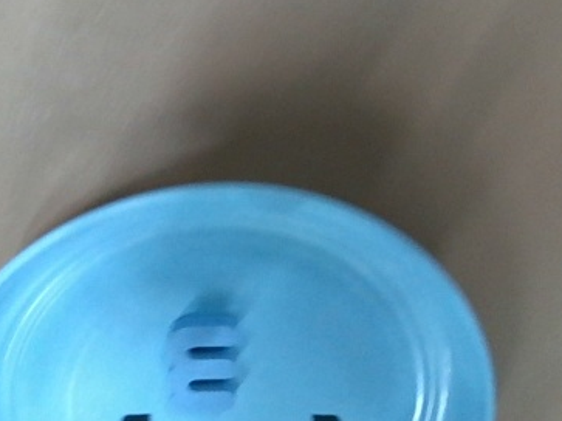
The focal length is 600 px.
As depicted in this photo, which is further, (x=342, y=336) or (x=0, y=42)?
(x=342, y=336)

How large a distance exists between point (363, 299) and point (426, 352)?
0.033 meters

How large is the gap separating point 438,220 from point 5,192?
5.91 inches

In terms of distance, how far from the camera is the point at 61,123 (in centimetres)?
19.0

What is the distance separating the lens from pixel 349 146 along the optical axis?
206 millimetres

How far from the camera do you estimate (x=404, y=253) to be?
0.198m

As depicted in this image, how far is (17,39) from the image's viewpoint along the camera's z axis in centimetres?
18.1

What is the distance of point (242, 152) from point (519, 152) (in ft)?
0.326

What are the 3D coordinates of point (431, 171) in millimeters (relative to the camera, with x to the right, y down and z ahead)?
(53, -14, 213)

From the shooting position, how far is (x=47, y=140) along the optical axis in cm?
19.1

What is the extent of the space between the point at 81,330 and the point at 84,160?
59 millimetres

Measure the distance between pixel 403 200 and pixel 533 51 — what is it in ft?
0.218

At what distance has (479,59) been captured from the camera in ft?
0.668

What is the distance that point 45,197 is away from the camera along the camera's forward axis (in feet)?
0.644

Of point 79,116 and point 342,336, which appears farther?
point 342,336

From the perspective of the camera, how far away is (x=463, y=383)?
22.2 cm

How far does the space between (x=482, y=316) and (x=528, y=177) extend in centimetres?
5.7

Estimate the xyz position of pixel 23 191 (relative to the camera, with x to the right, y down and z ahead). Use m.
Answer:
(-0.084, -0.006, 0.195)

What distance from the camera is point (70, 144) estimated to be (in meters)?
0.192

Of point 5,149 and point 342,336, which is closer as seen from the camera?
point 5,149

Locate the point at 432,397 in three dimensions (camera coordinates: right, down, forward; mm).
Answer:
(58, 71, 228)
